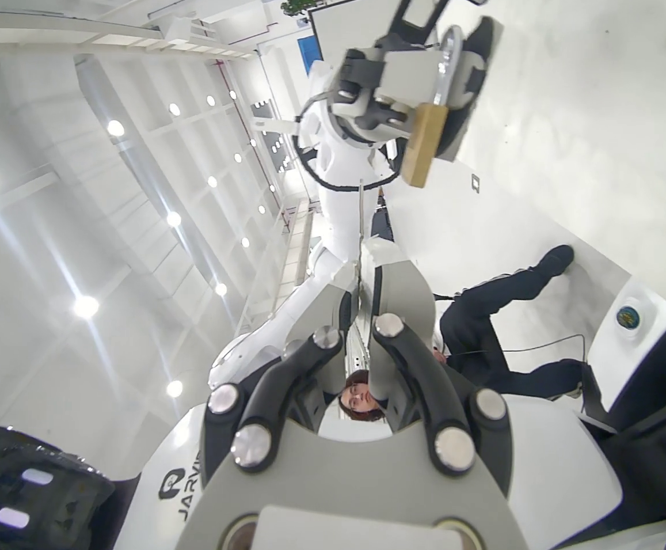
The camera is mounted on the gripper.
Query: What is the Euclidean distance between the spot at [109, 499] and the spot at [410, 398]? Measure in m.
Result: 0.52 m
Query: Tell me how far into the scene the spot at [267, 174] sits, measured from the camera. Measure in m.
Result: 5.83 m
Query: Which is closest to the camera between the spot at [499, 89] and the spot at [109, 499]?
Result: The spot at [499, 89]
